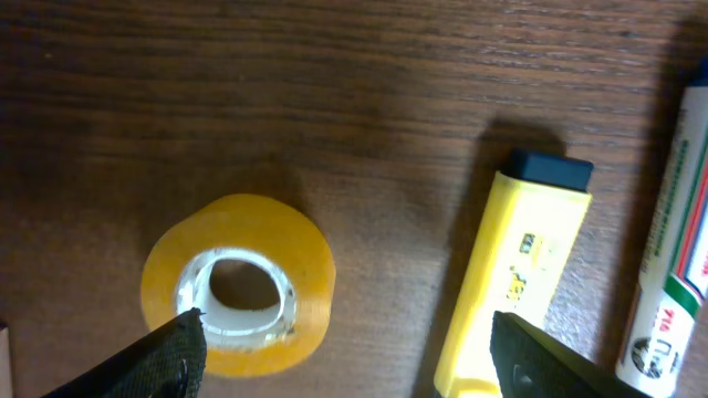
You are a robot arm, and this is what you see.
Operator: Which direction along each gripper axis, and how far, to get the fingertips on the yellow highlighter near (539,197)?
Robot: right by 5.1 centimetres, up by 3.1 centimetres, forward by 1.6 centimetres
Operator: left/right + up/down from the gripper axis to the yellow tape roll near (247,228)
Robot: left by 2.8 centimetres, up by 2.2 centimetres
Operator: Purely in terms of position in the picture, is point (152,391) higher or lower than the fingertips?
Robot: lower
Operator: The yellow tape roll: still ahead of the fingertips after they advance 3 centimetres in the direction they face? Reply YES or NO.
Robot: NO
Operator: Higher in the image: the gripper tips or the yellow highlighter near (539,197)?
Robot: the yellow highlighter near (539,197)
